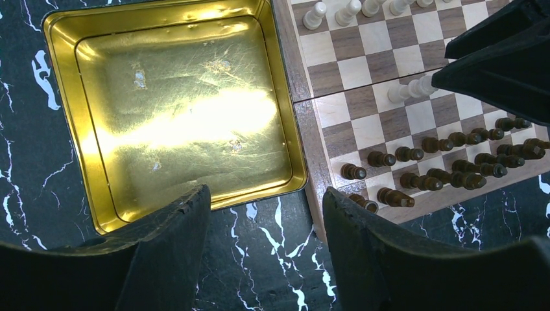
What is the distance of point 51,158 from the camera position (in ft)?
0.799

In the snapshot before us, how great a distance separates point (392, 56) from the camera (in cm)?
27.7

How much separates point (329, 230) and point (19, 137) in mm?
271

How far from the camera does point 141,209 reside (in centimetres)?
25.5

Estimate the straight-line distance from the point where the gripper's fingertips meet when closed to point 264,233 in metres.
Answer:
0.145

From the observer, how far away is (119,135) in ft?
0.820

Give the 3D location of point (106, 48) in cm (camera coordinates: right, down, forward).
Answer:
(-14.5, -9.7, 24.7)

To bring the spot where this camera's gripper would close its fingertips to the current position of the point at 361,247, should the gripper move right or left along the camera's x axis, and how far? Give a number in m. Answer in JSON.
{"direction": "right", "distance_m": 0.031}

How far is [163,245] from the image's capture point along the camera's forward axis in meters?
0.084

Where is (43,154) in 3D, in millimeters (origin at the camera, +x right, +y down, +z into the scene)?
(-198, -3, 242)

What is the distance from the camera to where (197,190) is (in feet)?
0.423

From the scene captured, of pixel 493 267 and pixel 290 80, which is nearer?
pixel 493 267

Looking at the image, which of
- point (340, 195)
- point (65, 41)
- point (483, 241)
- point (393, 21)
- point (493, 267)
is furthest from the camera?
point (483, 241)

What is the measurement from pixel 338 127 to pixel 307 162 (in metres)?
0.045

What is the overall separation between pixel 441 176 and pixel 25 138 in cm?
38.3

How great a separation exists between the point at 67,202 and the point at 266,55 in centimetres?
22.7

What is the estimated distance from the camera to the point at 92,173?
0.230 m

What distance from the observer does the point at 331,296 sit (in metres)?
0.298

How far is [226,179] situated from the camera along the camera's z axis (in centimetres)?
26.9

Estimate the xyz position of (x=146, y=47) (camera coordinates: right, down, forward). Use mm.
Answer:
(-112, -100, 253)

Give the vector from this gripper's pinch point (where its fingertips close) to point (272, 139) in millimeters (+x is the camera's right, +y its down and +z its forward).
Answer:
(4, -36, 127)

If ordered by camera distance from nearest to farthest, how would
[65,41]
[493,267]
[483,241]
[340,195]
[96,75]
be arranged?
[493,267] < [340,195] < [65,41] < [96,75] < [483,241]

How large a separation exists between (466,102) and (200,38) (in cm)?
28.1

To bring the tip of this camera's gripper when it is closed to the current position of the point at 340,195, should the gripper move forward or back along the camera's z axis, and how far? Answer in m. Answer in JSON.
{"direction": "back", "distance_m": 0.026}

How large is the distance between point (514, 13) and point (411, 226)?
0.709 ft

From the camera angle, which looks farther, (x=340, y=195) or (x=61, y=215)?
(x=61, y=215)
